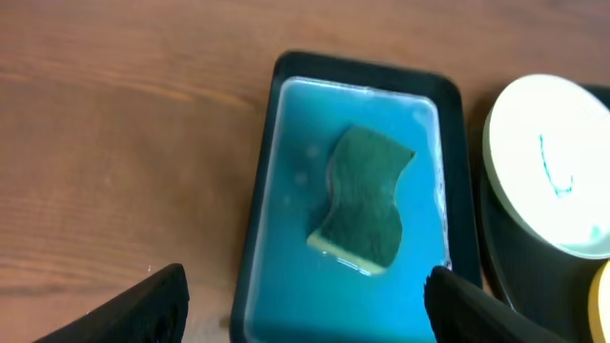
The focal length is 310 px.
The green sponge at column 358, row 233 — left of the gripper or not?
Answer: no
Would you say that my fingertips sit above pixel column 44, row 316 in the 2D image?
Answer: yes
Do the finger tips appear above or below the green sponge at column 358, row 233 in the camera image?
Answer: below
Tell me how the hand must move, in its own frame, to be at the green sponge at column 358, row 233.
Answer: right: 4.2 cm, down: 8.4 cm, forward: 13.4 cm
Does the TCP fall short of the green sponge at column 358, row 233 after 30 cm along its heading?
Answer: no
